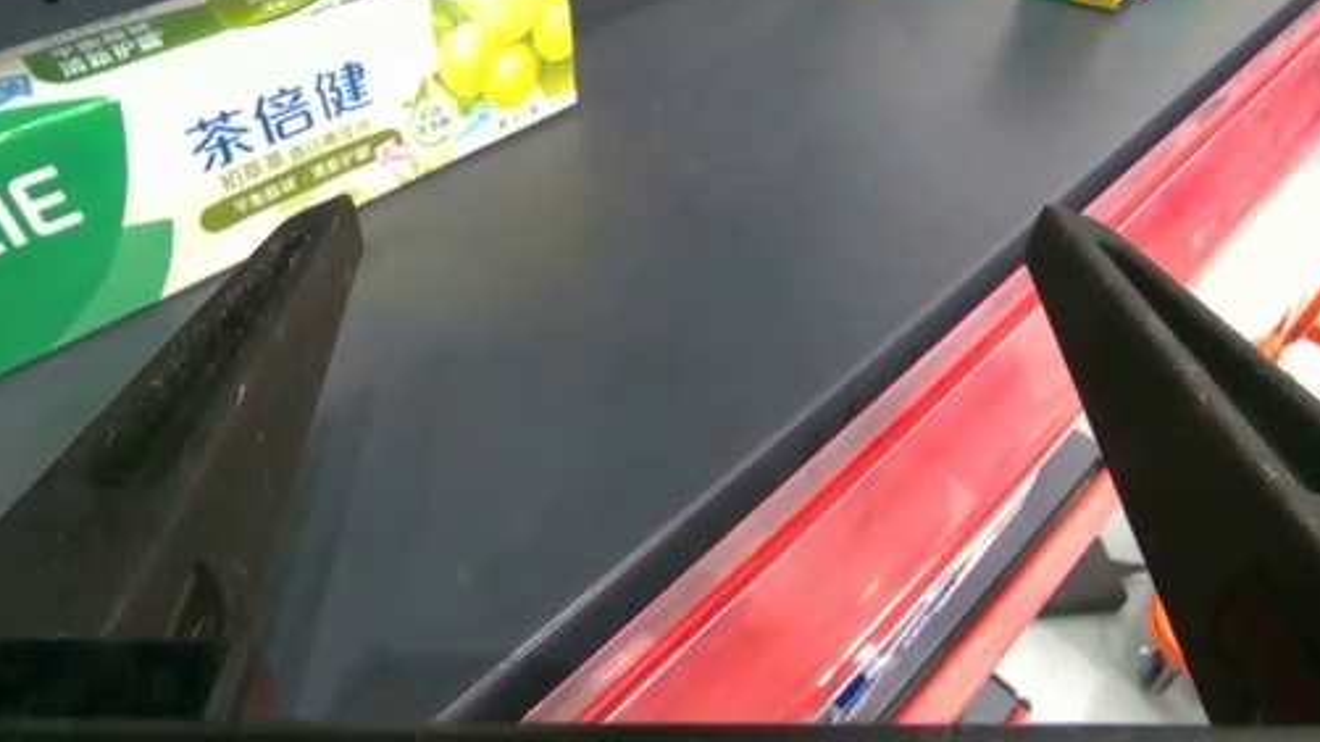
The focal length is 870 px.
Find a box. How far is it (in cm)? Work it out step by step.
Location: (27, 190)
Edge pixels: (117, 18), (199, 279)
Apparent size = √((199 - 117)² + (279 - 18)²) = 274 px
True size ≈ 6.2 cm
Distance = focal length · true size / apparent size = 870 · 6.2 / 274 = 19.7 cm
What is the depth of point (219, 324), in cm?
9.8
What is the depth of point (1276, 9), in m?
0.293
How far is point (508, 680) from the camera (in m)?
0.142
